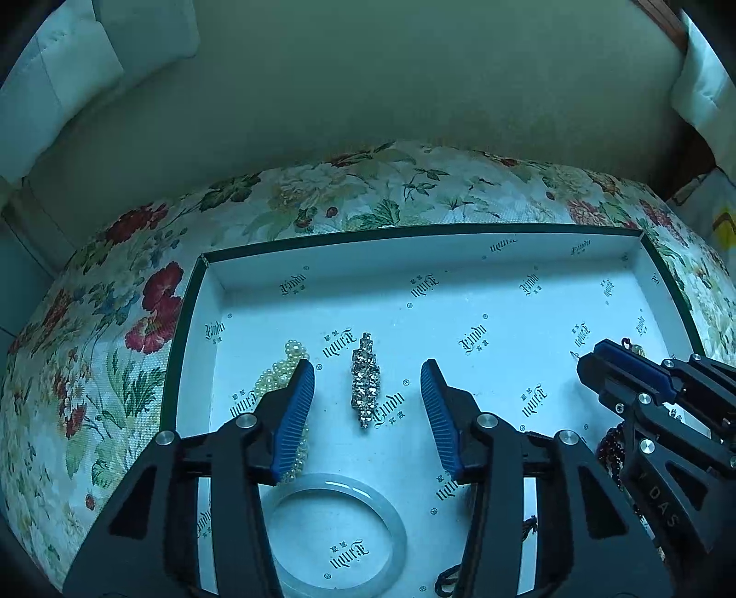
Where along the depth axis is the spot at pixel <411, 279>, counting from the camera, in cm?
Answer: The spot at pixel <411, 279> is at a depth of 16.6 cm.
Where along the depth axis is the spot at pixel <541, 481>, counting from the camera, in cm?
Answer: The spot at pixel <541, 481> is at a depth of 6.1 cm.
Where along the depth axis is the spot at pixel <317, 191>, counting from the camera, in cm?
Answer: The spot at pixel <317, 191> is at a depth of 23.6 cm.
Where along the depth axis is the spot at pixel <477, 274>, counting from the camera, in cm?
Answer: The spot at pixel <477, 274> is at a depth of 16.6 cm.
